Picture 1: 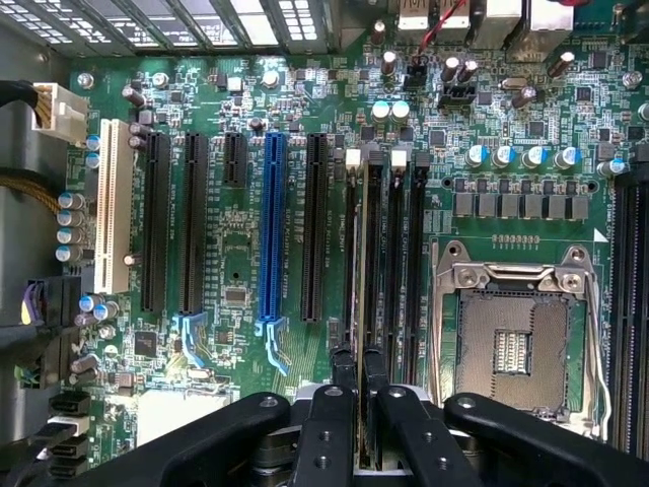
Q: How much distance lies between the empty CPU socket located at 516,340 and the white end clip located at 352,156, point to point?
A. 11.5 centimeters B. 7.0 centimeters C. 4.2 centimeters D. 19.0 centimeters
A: A. 11.5 centimeters
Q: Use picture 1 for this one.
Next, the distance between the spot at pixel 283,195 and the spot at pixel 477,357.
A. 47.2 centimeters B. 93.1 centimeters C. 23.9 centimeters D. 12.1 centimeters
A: D. 12.1 centimeters
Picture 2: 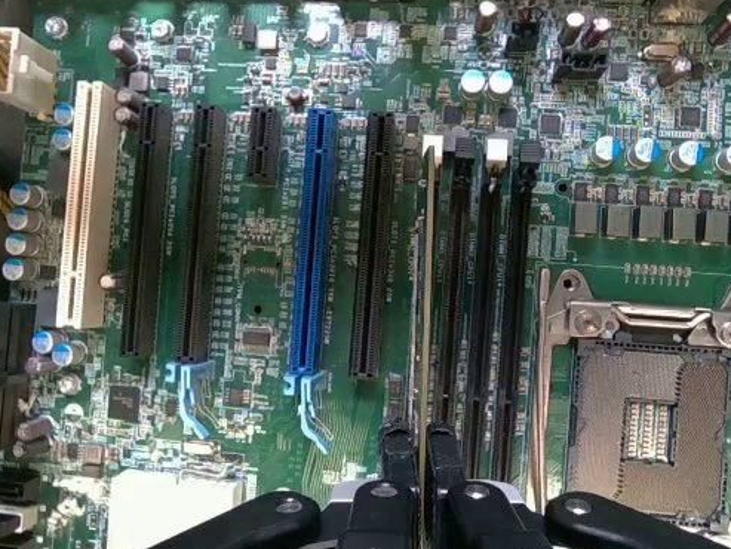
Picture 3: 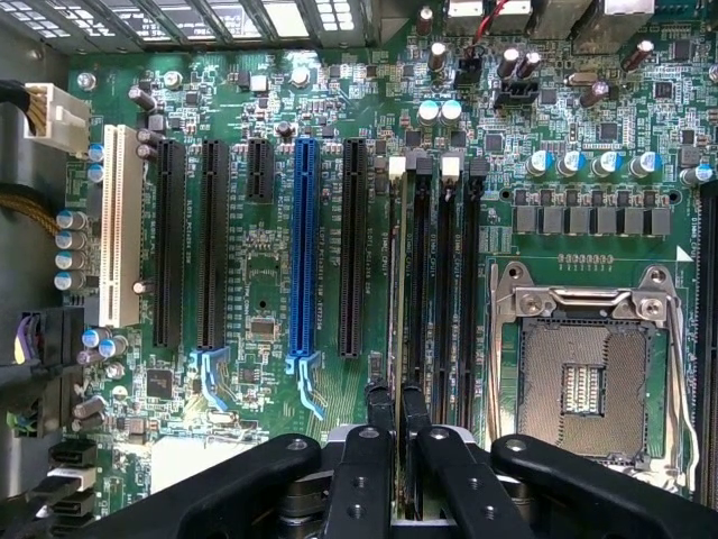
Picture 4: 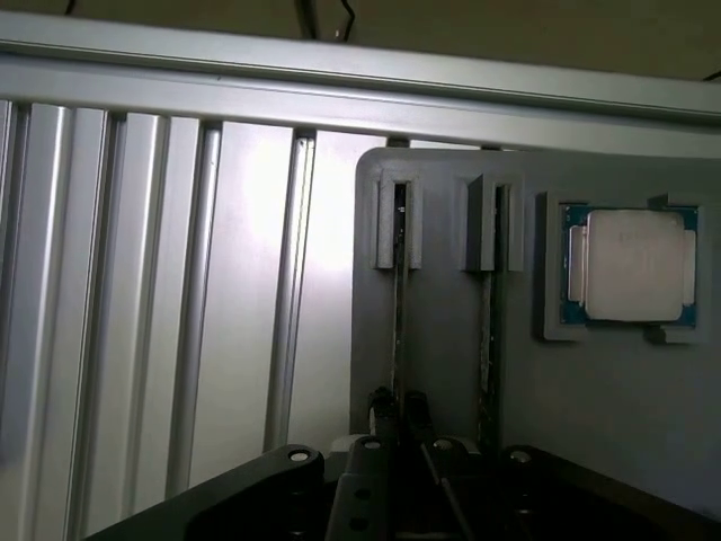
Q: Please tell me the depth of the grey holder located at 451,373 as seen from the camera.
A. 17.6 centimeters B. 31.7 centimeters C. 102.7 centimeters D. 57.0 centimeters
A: A. 17.6 centimeters
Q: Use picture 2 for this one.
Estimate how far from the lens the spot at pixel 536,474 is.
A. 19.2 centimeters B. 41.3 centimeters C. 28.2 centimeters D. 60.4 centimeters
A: A. 19.2 centimeters
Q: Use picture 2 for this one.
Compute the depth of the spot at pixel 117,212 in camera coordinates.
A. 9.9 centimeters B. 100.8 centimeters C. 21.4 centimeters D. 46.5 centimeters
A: C. 21.4 centimeters
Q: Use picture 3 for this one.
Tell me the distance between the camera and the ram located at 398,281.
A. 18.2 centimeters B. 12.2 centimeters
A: A. 18.2 centimeters
